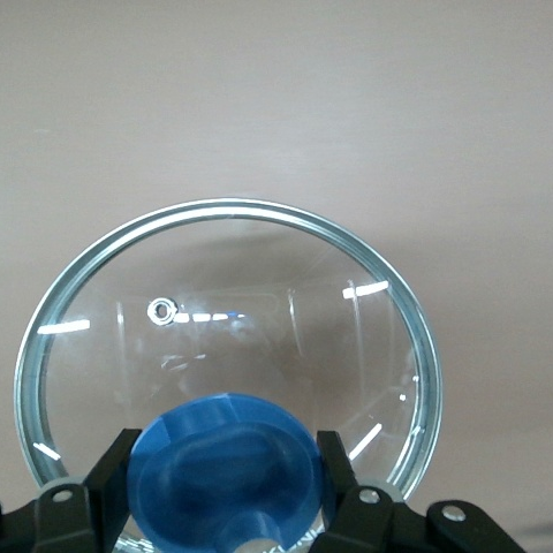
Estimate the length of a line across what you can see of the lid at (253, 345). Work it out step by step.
Physical span ≈ 17.2 cm
Edge pixels: (24, 338), (434, 351)
Span in pixels = √((434 − 24)² + (351 − 338)²) = 410 px
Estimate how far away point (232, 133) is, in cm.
31.3
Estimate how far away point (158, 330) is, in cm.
32.7
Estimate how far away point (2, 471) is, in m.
0.38
